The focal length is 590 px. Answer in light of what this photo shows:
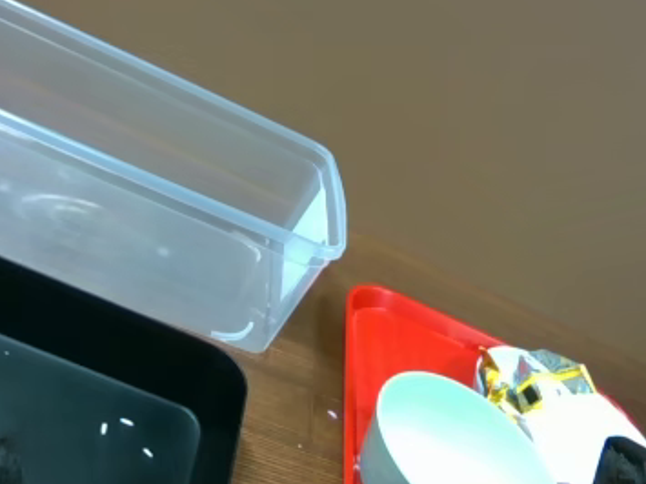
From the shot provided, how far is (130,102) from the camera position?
461 millimetres

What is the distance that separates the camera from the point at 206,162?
1.588 ft

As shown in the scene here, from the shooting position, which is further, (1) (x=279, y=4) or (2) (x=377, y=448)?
(1) (x=279, y=4)

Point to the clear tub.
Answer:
(59,166)

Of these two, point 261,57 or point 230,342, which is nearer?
point 230,342

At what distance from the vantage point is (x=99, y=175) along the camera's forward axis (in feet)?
1.011

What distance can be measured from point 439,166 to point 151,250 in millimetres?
362

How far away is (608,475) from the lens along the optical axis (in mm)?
92

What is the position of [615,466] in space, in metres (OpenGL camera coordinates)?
(0.045, -0.034, -0.089)

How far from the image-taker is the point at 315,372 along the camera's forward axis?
403mm

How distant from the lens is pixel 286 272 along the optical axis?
0.346m

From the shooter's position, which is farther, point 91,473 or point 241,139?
point 241,139

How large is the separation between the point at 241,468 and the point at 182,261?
0.120 m

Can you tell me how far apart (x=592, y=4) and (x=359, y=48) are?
0.702 feet

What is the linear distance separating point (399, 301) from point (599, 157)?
271mm

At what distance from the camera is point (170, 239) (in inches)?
13.04

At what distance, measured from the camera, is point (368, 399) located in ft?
1.319

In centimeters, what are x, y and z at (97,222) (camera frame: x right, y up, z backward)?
(-12.5, 1.0, -32.5)
